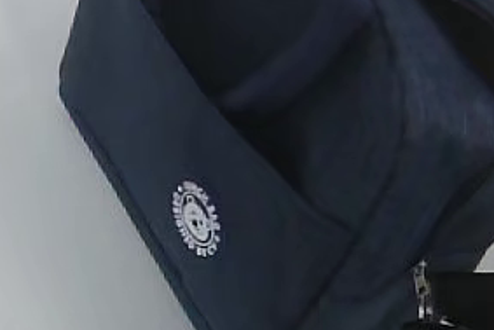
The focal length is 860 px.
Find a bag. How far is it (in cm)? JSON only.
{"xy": [330, 70], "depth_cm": 29.7}
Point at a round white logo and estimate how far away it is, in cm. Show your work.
Position in the image: (194, 213)
Edge pixels: (180, 186), (213, 253)
Apparent size = √((213 − 180)² + (253 − 186)²) = 75 px
Physical size ≈ 3.3 cm
Depth = focal length × physical size / apparent size = 860 × 3.3 / 75 = 37.8 cm
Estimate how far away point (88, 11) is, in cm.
38.4
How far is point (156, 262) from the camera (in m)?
0.425
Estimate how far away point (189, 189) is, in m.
0.371
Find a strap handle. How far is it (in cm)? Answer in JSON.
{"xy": [267, 91], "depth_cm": 31.8}
